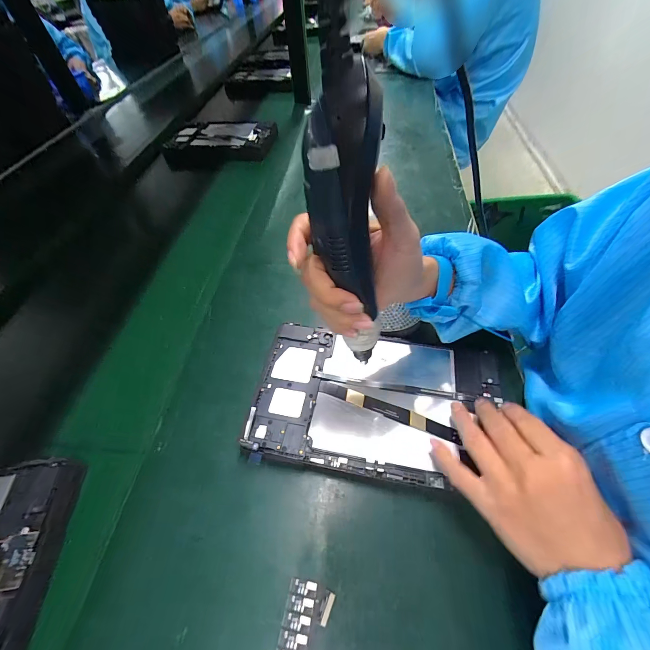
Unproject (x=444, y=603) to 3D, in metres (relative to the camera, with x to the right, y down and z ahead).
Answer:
(0.089, 0.208, 0.232)

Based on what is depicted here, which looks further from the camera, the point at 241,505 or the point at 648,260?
the point at 241,505

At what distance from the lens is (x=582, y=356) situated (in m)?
0.281

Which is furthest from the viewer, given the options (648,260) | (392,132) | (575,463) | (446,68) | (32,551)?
(446,68)

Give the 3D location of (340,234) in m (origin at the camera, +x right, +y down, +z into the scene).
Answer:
(0.010, -0.056, 0.192)

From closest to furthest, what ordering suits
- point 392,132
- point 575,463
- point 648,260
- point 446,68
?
point 575,463, point 648,260, point 392,132, point 446,68

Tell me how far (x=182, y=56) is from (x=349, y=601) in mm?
1586

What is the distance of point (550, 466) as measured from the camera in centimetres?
20.8

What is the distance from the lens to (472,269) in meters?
0.271

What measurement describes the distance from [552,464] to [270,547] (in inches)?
9.03

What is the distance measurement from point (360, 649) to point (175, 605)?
14.4 cm

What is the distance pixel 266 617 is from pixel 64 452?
264 millimetres

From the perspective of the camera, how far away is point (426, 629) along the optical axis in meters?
0.224

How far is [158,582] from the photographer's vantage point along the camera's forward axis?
0.831 ft

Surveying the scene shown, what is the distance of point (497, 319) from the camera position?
0.316 meters

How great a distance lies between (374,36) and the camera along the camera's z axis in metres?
0.932

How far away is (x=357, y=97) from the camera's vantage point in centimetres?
16.0

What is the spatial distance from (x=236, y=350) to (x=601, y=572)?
35.8 centimetres

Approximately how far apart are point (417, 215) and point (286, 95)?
0.665 metres

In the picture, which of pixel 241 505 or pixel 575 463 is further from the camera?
pixel 241 505

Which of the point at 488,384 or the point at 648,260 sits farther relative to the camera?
the point at 488,384

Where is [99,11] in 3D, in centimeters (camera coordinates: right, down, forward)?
(-74.0, -102.7, 101.9)

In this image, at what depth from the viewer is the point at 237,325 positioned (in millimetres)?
406
